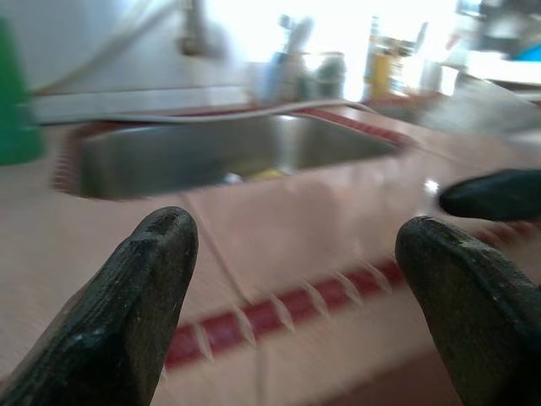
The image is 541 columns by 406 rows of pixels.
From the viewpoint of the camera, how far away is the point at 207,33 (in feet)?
1.99

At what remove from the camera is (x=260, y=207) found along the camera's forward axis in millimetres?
244

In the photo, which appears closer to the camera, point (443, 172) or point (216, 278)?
point (216, 278)

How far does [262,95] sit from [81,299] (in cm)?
62.0

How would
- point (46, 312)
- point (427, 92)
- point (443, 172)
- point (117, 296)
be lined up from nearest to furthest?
point (117, 296), point (46, 312), point (443, 172), point (427, 92)

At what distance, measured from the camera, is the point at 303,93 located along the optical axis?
63.8 cm

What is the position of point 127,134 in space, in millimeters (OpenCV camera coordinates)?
(-225, -104, 528)

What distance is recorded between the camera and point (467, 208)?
178 mm

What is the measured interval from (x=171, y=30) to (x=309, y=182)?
448 millimetres

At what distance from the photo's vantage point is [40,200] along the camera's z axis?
25.3 cm

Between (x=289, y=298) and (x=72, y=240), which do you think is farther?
(x=72, y=240)

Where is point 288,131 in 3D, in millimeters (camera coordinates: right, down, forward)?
(31, -131, 643)

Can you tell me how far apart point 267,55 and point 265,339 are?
2.062 ft

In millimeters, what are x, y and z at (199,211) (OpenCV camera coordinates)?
(-50, 7, 238)

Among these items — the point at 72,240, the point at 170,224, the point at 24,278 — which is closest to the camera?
the point at 170,224

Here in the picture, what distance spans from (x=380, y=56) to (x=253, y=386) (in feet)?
2.55

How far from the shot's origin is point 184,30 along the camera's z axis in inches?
23.08

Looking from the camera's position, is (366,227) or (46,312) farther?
(366,227)

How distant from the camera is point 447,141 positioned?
1.377 feet

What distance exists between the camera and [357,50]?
66.3 cm

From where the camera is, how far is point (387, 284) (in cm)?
17.6

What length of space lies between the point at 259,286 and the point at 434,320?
0.10 meters

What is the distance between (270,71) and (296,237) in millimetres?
489
